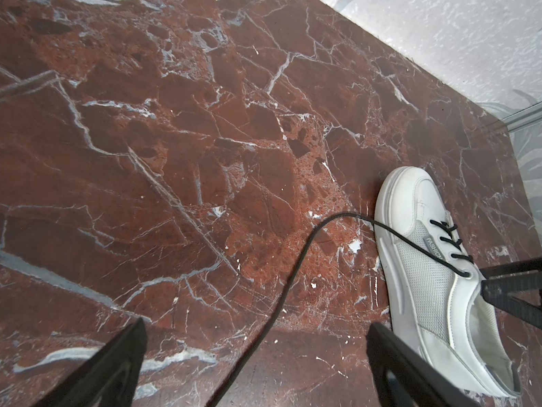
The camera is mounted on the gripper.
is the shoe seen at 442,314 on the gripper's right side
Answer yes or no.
Yes
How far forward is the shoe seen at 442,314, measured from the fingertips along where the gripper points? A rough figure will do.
97 millimeters.
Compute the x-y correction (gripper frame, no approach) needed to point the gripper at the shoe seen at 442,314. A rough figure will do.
Right: 191 millimeters, down: 109 millimeters.
